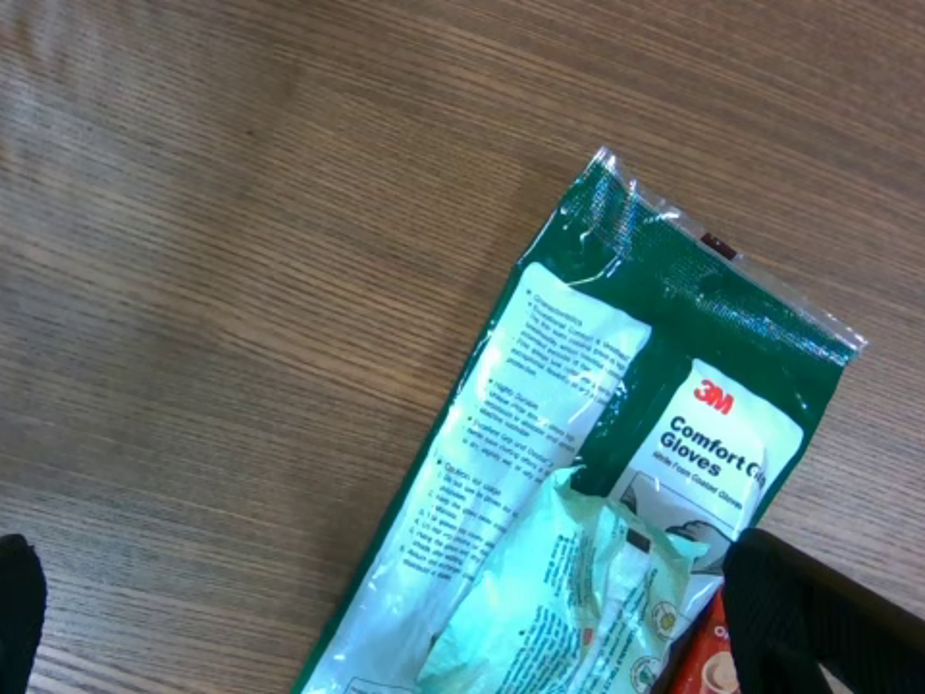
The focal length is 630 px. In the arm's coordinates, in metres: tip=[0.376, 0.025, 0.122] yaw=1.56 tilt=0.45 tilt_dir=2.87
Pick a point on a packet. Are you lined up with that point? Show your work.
Packet: at (638, 315)
Going straight down, the gripper lands at: (350, 431)
Offset right in the picture ≈ 0.105 m
Offset up in the picture ≈ 0.044 m
Picture right, in the arm's axes = (cos(yaw), sin(yaw)) = (cos(1.56), sin(1.56)) = (0.011, 1.000)
Picture up, in the arm's axes = (-sin(yaw), cos(yaw)) = (-1.000, 0.011)
Move = offset right · picture right + offset up · picture up = 0.105 · (0.011, 1.000) + 0.044 · (-1.000, 0.011) = (-0.043, 0.105) m
Goal = tip + move = (0.376, 0.025) + (-0.043, 0.105) = (0.333, 0.130) m
Length of the move = √((-0.043)² + 0.105²) = 0.113 m
Lined up (within 0.02 m)? 0.113 ≥ 0.02, so no
